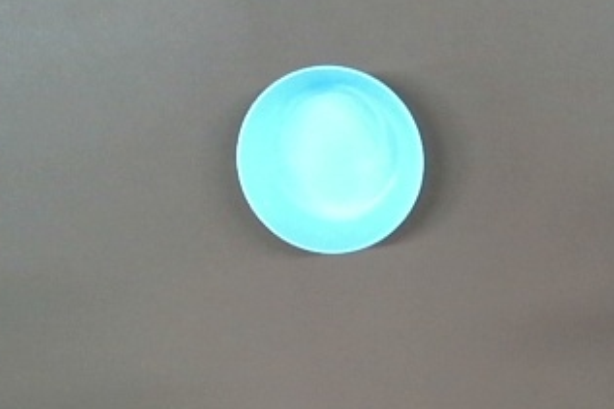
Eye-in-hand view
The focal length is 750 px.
Teleop here, how wide is the blue bowl at <330, 144> so I can set the jaws?
=> Maybe 12.1 cm.
please estimate depth for the blue bowl at <330, 144>
=> It's about 51.7 cm away.
